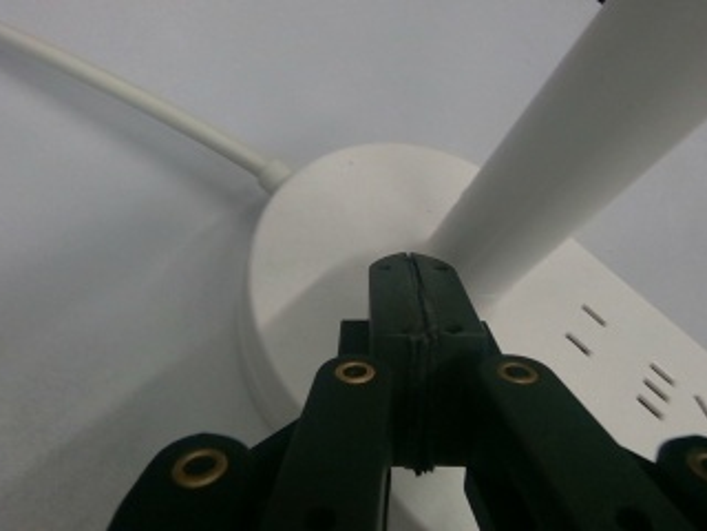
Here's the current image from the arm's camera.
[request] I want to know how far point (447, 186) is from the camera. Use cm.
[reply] 14 cm
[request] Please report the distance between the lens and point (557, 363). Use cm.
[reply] 12 cm
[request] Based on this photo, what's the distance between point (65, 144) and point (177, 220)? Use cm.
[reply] 4 cm
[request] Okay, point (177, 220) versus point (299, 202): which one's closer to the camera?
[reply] point (299, 202)
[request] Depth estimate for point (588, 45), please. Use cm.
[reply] 7 cm
